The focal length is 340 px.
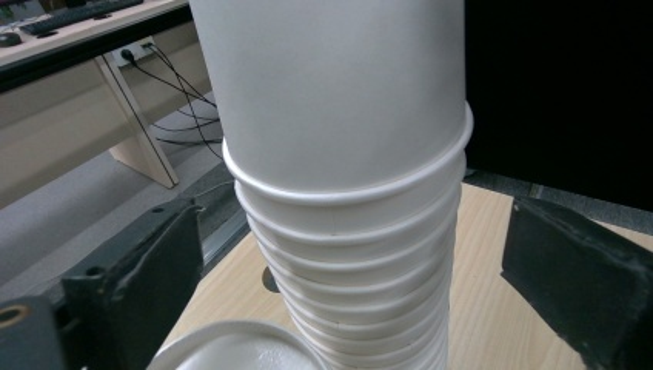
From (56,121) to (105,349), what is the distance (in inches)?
58.82

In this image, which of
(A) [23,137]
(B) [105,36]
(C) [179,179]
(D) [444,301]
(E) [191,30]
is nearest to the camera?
(D) [444,301]

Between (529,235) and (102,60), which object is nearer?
(529,235)

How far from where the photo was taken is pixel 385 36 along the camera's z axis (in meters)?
0.076

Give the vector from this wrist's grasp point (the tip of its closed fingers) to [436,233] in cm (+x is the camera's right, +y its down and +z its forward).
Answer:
(2.8, 0.9, 0.2)

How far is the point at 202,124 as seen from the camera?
6.807ft

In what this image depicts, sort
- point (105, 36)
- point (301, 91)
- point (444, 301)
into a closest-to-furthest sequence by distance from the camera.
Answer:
point (301, 91) < point (444, 301) < point (105, 36)

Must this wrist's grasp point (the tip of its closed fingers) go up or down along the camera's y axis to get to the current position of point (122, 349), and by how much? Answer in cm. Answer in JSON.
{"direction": "down", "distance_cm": 2.3}

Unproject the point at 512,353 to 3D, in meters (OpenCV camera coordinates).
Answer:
(0.170, 0.155, 0.304)

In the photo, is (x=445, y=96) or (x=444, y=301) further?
(x=444, y=301)

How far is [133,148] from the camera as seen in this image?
5.310 ft

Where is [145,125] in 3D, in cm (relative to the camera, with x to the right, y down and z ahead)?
(-79.3, -26.1, 145.6)

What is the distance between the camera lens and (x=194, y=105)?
2.212 metres

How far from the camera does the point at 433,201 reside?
0.108 metres

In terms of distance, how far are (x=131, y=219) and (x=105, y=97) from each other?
21.49 inches

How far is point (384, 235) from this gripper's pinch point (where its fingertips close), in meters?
0.015

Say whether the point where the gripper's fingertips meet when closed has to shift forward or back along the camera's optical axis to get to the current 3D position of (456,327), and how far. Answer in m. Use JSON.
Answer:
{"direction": "forward", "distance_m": 0.215}

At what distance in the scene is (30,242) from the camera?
1.489 meters

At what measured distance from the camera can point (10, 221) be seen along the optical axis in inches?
63.95

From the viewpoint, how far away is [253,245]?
0.446m

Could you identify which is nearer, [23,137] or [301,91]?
[301,91]

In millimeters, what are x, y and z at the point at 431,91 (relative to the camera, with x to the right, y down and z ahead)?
(28, -25, 89)

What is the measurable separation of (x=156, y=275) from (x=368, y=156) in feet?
0.191

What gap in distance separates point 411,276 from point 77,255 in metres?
1.687

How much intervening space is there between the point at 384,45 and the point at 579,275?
66 millimetres

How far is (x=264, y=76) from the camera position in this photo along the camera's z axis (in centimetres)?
8.2
